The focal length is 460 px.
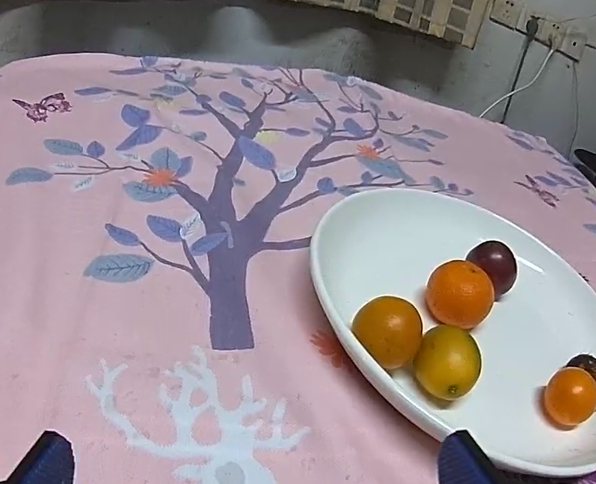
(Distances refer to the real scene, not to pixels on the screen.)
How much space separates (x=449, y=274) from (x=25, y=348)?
0.25 metres

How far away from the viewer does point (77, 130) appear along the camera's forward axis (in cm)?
40.0

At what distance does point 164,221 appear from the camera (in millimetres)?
317

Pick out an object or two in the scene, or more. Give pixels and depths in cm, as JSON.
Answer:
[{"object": "white oval plate", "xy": [381, 238], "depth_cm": 34.1}]

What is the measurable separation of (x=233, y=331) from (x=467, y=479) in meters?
0.18

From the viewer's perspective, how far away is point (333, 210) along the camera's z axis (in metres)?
0.31

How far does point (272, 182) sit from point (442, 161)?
0.25 meters

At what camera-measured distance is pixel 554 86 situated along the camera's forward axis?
116.2 centimetres

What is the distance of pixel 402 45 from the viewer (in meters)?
1.08

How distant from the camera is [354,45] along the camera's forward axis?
3.486 ft

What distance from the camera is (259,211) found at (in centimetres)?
35.1

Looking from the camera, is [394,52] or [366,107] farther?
[394,52]

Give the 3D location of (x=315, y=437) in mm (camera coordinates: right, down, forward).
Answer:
(9, 93, 206)

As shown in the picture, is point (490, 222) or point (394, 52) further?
point (394, 52)

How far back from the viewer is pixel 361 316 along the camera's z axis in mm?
232

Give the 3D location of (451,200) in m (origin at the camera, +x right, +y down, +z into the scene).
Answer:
(0.132, -0.038, 0.383)

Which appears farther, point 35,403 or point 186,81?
point 186,81

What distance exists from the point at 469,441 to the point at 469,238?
29.9 cm
